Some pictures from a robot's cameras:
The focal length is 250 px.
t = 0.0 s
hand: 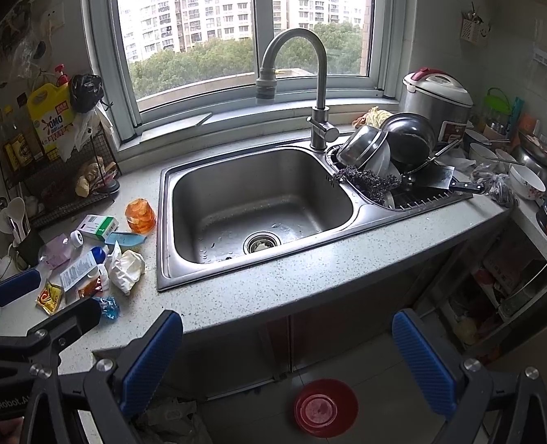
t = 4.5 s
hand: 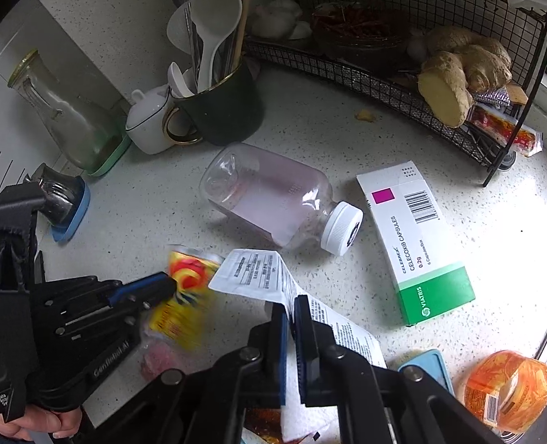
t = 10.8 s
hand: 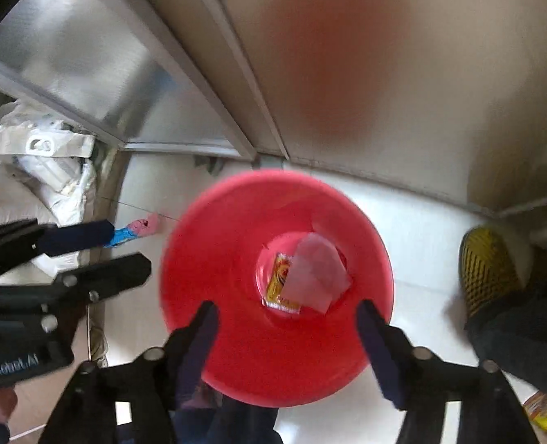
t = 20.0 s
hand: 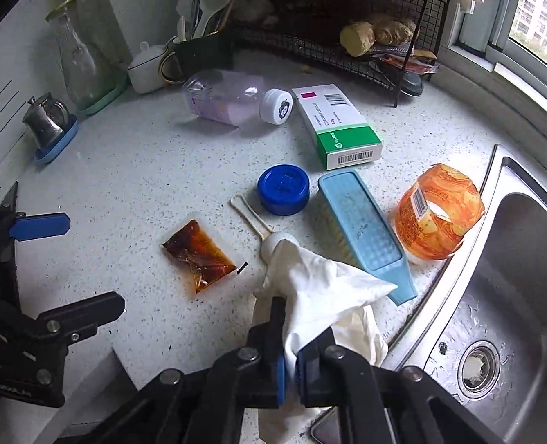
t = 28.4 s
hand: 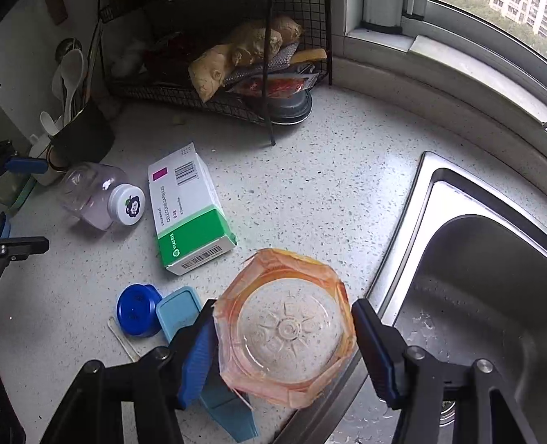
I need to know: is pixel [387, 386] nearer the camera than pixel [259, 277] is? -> yep
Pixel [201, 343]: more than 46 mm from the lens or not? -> yep
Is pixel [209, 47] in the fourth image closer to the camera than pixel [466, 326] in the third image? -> yep
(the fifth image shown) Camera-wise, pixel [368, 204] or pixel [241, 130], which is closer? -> pixel [368, 204]
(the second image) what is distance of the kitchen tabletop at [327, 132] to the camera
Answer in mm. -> 262 mm
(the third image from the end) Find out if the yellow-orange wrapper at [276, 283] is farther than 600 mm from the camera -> nope
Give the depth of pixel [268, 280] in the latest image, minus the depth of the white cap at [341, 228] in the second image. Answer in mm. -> -71 mm
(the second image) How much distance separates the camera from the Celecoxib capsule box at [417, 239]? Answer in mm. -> 164 mm
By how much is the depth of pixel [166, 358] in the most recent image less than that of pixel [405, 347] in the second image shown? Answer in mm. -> 90 mm
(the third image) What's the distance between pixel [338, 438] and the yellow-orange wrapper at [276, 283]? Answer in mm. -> 403 mm
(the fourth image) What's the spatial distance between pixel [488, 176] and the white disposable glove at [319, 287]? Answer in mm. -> 285 mm
